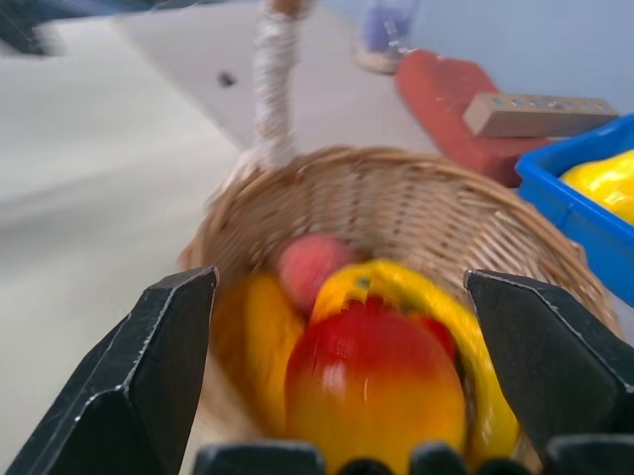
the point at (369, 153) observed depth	25.0 centimetres
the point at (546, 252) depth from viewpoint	21.4 centimetres
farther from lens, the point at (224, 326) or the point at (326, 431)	the point at (224, 326)
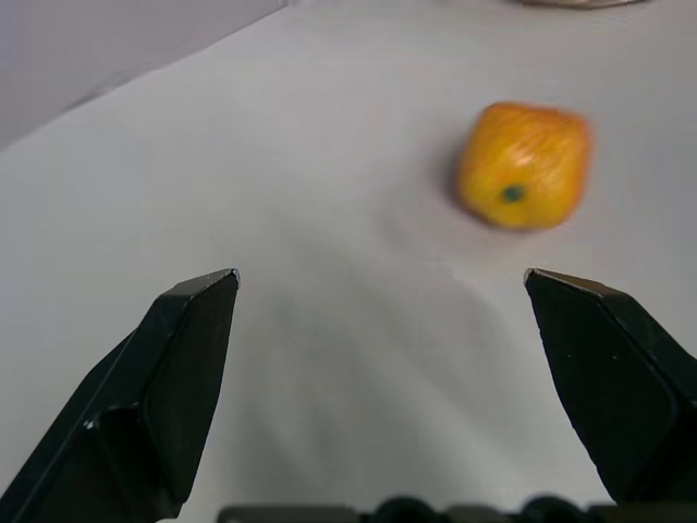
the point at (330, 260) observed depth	18.9 centimetres
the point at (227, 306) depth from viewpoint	9.8 centimetres
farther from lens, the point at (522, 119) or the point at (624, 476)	the point at (522, 119)
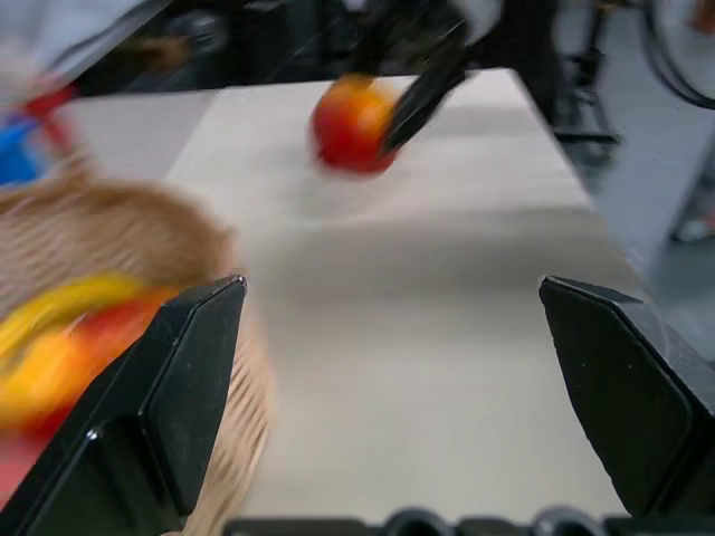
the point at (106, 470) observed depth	5.8 centimetres
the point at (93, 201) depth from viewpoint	24.9 centimetres
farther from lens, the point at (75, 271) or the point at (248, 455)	the point at (75, 271)
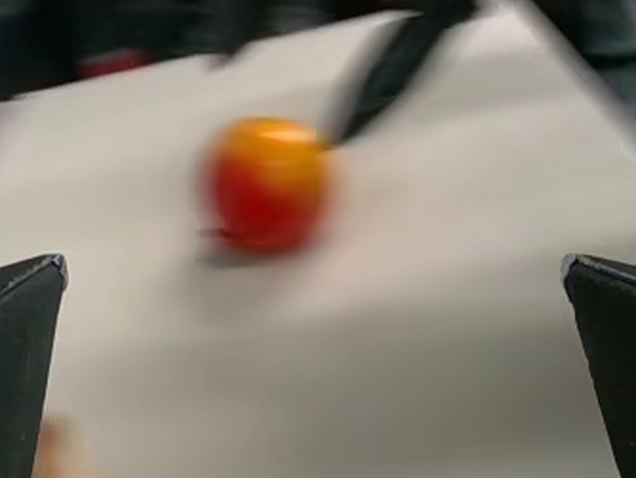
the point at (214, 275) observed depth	38.4 centimetres
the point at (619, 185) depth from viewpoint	38.5 centimetres
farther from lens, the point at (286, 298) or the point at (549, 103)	the point at (549, 103)
